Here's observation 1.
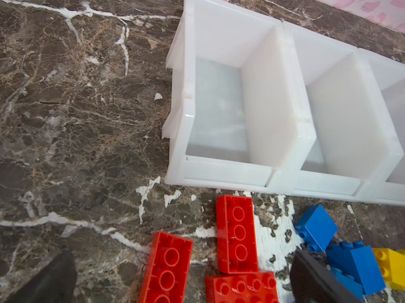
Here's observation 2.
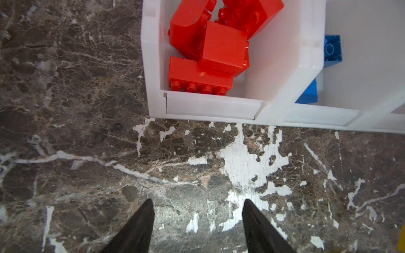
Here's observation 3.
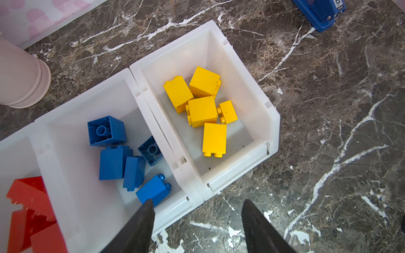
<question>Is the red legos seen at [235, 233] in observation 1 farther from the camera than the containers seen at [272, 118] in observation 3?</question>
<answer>Yes</answer>
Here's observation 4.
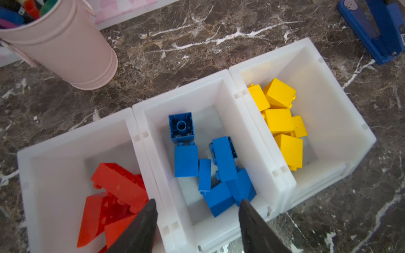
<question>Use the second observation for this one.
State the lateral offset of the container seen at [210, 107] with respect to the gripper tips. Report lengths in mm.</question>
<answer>Right 13 mm</answer>
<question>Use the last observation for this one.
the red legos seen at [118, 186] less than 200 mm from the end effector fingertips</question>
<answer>Yes</answer>
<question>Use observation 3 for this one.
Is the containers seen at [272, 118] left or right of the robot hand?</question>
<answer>Right</answer>
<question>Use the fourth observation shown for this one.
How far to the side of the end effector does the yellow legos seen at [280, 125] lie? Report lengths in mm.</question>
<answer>Right 123 mm</answer>
